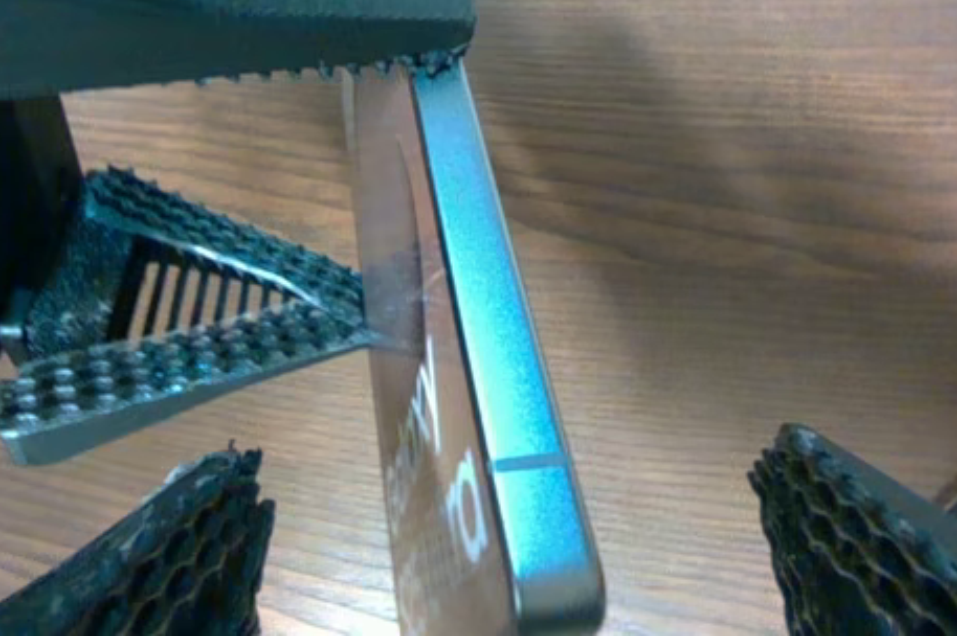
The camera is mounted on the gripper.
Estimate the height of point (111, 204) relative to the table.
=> Relative to the table, the height of point (111, 204) is 17.8cm.
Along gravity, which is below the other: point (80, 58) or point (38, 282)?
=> The one that's lower is point (38, 282).
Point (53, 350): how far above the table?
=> Measured up from the table, point (53, 350) is at 18.7cm.
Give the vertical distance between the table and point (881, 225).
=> Relative to the table, the height of point (881, 225) is 0.0cm.
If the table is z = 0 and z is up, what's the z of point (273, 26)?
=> Measured up from the table, point (273, 26) is at 25.1cm.
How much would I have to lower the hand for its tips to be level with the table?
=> To bring its tips level with the table, the hand must descend 20.6cm.
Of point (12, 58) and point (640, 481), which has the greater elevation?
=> Of point (12, 58) and point (640, 481), point (12, 58) is higher.
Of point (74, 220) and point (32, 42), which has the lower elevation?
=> The one that's lower is point (74, 220).
